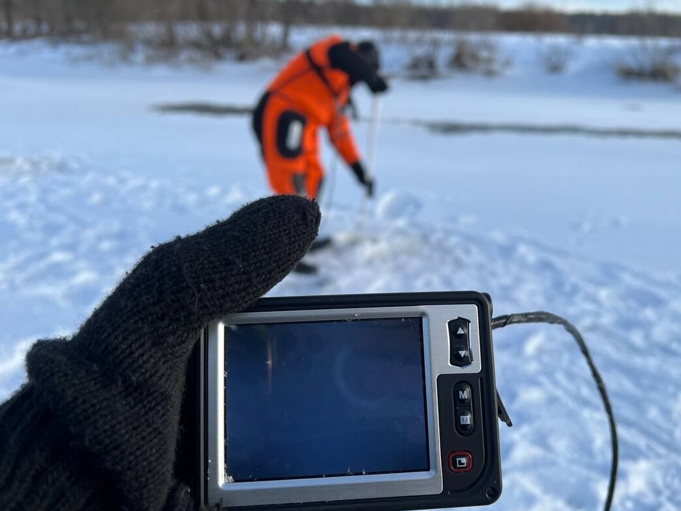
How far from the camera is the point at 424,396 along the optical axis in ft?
4.18

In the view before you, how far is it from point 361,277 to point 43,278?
1.92m

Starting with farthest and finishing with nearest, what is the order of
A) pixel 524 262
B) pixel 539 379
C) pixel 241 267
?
pixel 524 262 > pixel 539 379 > pixel 241 267

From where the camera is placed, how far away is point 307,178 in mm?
4265

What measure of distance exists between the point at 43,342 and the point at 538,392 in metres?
2.16

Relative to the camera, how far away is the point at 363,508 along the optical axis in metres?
1.21

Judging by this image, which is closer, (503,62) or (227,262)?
(227,262)

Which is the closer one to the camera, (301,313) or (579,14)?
(301,313)

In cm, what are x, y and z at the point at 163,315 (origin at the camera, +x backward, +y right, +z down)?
(-113, -32, 11)

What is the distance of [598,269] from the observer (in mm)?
3936

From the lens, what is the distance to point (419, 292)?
48.8 inches

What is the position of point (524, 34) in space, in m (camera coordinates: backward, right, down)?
(-19.23, 5.77, -6.94)

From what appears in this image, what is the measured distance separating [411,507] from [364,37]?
17.0 metres

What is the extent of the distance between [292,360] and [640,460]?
5.55 ft

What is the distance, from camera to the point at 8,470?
1.03 meters

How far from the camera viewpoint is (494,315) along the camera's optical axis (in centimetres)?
347

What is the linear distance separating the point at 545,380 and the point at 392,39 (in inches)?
632

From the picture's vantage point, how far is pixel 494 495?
4.09ft

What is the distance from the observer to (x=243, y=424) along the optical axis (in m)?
1.24

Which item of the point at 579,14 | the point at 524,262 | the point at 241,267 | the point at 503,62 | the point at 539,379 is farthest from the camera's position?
the point at 579,14

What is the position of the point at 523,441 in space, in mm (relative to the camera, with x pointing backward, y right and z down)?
(-2388, 709, 722)

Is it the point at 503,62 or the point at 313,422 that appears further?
the point at 503,62

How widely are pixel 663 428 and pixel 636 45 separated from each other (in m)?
15.8
